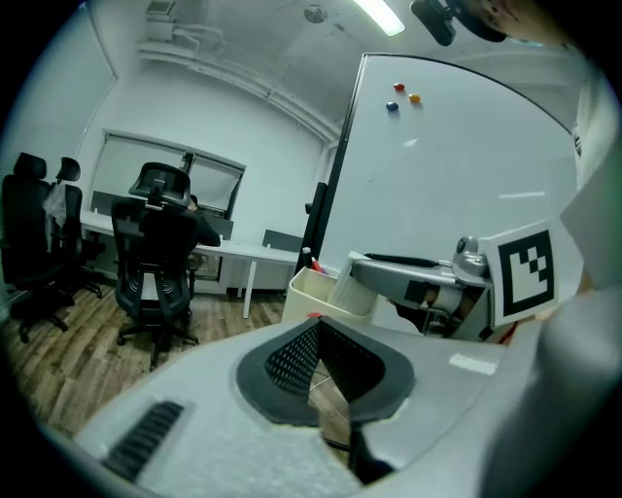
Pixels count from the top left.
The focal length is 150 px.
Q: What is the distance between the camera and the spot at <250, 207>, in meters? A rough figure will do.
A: It's about 1.92 m away.
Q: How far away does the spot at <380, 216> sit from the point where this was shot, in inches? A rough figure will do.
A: I'd say 10 in.
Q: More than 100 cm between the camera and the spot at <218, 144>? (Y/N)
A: Y
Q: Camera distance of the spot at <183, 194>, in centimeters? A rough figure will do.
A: Maybe 62 cm.
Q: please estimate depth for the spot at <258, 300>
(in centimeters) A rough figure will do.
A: Approximately 202 cm.
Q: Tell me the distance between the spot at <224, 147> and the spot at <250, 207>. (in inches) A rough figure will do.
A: Roughly 35 in.
